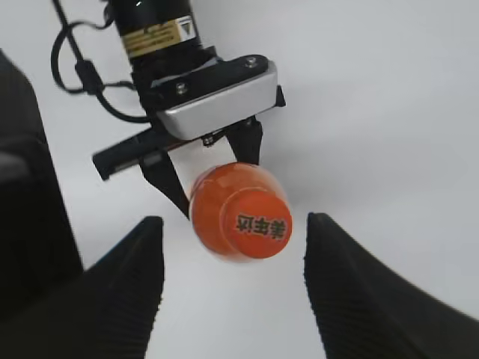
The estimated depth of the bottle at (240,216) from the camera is 0.158 m.
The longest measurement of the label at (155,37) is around 0.051 m.
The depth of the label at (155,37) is 0.250 m.
